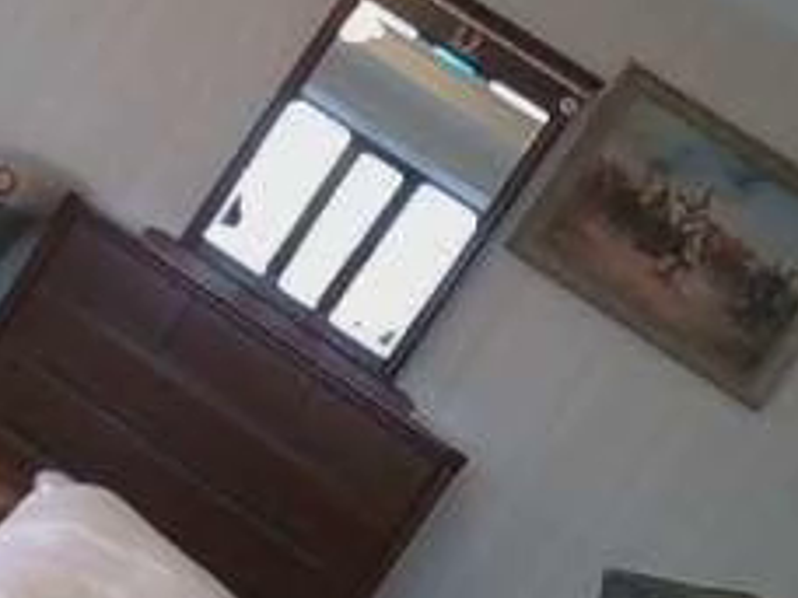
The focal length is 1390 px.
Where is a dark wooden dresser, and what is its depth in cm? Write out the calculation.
Pixel: (127, 368)
Opposite edges: (11, 297), (397, 551)
Span in the image = √((397 − 11)² + (551 − 297)²) = 462 px
Real span ≈ 112.4 cm
Depth = focal length × real span / span in the image = 1390 × 112.4 / 462 = 338.2 cm
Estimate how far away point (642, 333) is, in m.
3.72
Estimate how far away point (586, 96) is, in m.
3.72
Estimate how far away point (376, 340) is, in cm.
377.4
